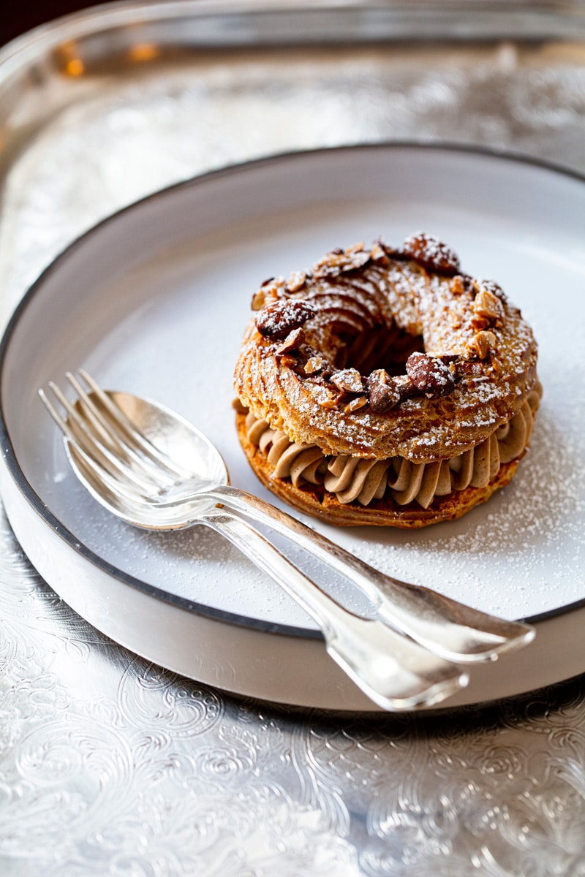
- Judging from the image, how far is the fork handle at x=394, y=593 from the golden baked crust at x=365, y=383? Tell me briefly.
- Straight line: 7.3 centimeters.
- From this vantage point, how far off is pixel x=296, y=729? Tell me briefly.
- Looks like 34.8 centimeters.
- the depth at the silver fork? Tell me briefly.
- Close to 38.9 centimeters.
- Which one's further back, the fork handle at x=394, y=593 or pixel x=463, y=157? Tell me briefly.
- It would be pixel x=463, y=157.
